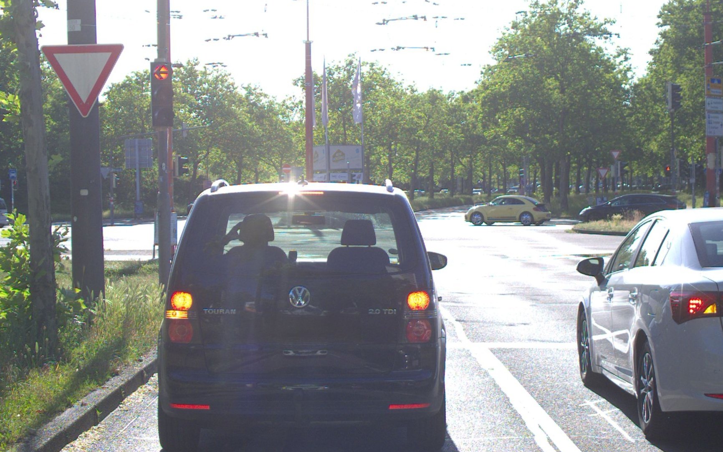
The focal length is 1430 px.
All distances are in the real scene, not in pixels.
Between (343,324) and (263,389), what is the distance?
0.57 meters

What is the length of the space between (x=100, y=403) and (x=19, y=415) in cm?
103

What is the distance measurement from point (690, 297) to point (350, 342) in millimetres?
2064

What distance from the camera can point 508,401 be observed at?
10983mm

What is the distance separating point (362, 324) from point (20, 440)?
2.08 m

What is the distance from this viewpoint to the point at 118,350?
12675 millimetres

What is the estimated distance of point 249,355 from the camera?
7.98 meters

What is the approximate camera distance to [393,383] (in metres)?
7.98

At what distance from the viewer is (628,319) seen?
1013 cm

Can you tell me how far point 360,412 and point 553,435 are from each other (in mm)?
1842

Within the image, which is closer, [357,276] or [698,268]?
[698,268]

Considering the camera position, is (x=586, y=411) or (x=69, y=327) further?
(x=69, y=327)

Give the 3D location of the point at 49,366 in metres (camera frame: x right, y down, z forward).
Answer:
(-2.56, 1.15, 11.75)

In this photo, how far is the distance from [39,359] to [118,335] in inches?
61.9

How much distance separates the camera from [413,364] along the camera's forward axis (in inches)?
315

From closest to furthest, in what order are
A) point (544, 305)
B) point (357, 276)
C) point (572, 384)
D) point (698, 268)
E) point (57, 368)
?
point (698, 268)
point (357, 276)
point (57, 368)
point (572, 384)
point (544, 305)

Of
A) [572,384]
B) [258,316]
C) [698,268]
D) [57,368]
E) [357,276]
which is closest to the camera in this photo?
[258,316]

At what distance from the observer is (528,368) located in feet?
42.5

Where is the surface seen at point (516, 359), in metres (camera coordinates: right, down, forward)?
(1.50, 1.27, 13.82)

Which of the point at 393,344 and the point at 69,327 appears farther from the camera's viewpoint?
the point at 69,327

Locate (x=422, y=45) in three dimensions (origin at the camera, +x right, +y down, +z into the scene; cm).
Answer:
(155, -459, 3659)

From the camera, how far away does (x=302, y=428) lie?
8.22 m

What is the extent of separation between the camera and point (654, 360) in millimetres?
9391
